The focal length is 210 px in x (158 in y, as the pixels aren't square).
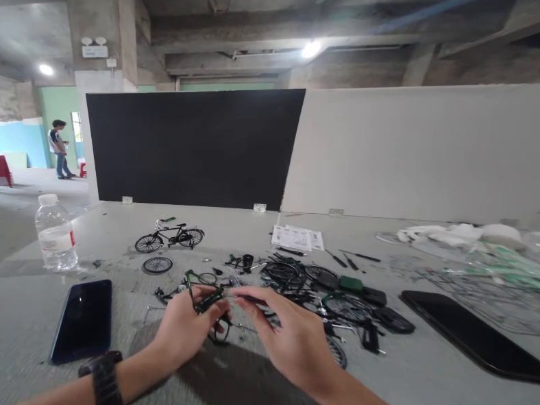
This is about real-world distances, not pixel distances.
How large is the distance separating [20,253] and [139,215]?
0.37 metres

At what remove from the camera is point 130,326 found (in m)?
0.31

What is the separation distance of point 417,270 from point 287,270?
1.087 ft

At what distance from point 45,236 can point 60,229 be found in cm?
3.3

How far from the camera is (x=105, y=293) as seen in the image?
34.9cm

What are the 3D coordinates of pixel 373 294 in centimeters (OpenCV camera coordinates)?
(17.1, 22.5, 55.1)

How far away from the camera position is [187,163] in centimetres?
92.4

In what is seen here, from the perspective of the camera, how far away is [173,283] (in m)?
0.42

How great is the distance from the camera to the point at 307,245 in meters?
0.72

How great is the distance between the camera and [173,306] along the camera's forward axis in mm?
295

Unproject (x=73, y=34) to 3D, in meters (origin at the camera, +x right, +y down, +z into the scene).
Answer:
(-1.516, -1.865, 1.108)

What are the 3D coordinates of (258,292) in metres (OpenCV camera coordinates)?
(-0.018, 0.144, 0.294)

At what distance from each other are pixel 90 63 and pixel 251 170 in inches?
80.14

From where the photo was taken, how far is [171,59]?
277.8 cm

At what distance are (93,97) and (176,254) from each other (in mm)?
821

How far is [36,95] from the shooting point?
9.833 ft

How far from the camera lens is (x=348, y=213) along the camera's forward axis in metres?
1.08
